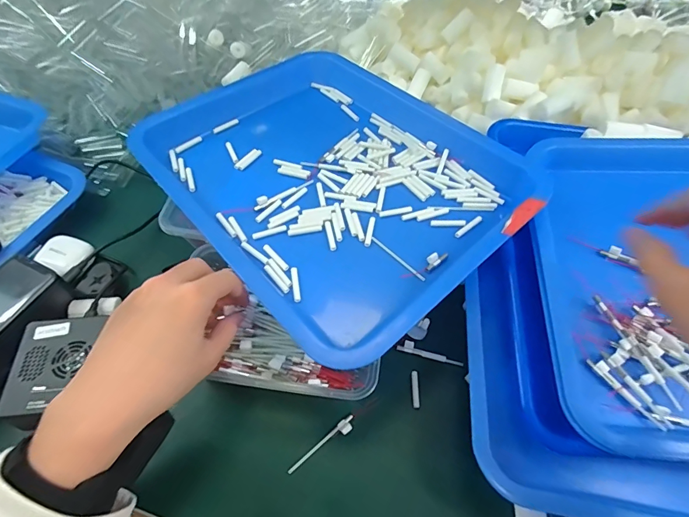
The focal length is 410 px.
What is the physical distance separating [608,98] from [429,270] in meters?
0.319

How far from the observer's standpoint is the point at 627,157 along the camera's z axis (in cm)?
39.2

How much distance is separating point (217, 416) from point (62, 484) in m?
0.142

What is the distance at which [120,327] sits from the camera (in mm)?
245

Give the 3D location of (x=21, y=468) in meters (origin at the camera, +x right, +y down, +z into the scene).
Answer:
(-0.164, 0.107, 0.208)

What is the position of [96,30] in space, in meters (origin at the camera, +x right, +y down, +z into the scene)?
(-0.324, -0.298, 0.534)

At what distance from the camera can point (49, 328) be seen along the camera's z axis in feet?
1.068

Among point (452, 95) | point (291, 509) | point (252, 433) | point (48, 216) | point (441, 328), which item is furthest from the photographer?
point (452, 95)

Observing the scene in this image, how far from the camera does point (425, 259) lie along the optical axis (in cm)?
34.2

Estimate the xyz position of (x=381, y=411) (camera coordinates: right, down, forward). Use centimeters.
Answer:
(3.1, 12.7, 34.1)

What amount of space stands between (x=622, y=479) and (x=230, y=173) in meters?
0.397

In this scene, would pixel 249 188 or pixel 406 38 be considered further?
pixel 406 38

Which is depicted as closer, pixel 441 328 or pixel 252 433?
pixel 252 433

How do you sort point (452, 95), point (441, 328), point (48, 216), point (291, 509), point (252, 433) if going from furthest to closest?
point (452, 95) > point (48, 216) > point (441, 328) > point (252, 433) > point (291, 509)

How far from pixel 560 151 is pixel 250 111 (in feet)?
1.075

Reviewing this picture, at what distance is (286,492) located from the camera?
30.4 centimetres

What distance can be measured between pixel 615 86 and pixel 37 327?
2.030 feet

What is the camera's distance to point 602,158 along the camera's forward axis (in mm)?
396

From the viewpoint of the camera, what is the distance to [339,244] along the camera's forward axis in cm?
35.4

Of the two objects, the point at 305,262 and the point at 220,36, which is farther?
the point at 220,36

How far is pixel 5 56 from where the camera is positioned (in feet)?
1.807

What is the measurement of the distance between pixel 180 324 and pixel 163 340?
0.013m

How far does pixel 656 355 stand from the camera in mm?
309
